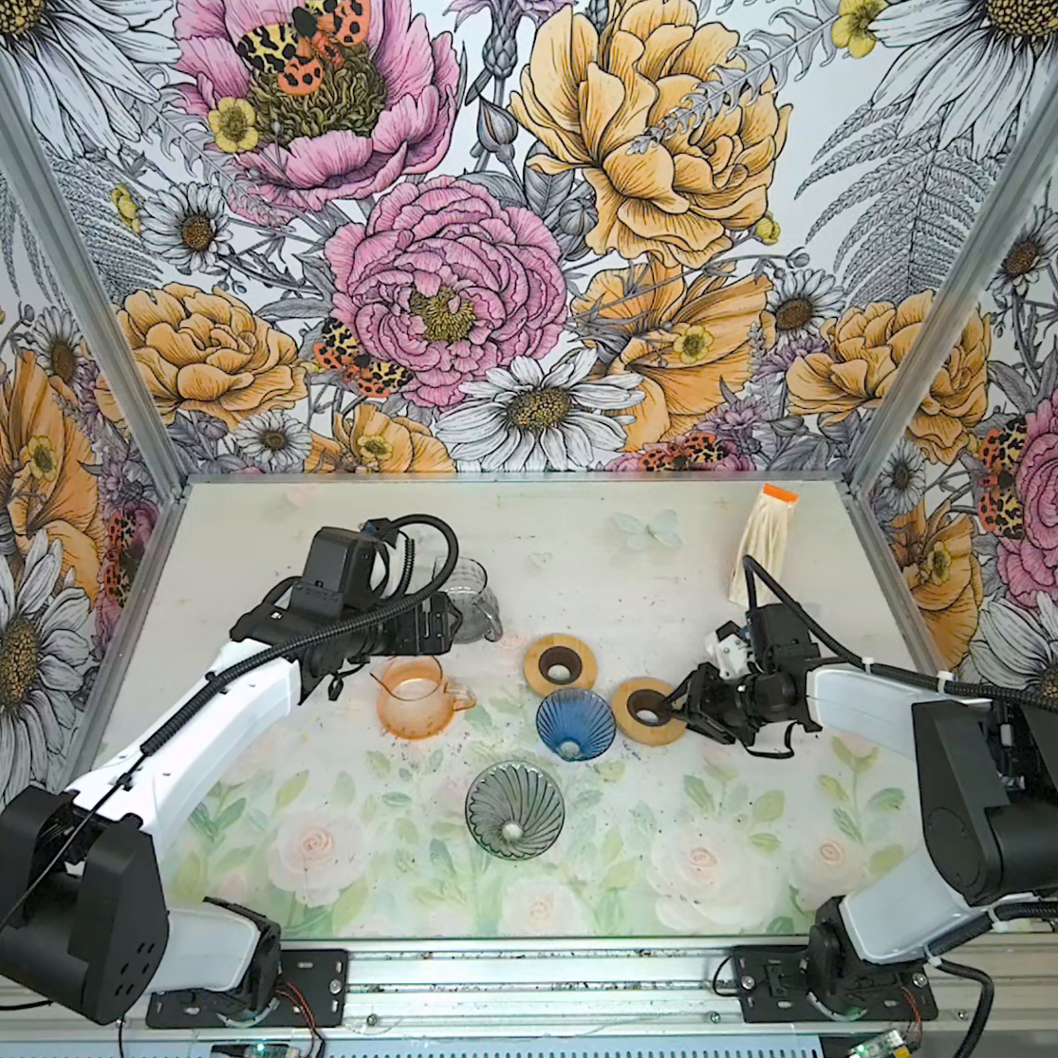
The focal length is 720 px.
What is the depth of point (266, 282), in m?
0.997
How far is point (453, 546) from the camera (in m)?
0.685
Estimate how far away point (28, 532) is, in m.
0.885
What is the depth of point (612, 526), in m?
1.183
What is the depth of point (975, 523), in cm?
99.6
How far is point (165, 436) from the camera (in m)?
1.198
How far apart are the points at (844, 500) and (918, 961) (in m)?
0.774
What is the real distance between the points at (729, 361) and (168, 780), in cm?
96.3
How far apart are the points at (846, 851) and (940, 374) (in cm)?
70.0
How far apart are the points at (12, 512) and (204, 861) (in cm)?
46.9
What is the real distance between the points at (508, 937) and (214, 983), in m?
0.316
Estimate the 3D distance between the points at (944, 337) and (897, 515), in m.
0.292
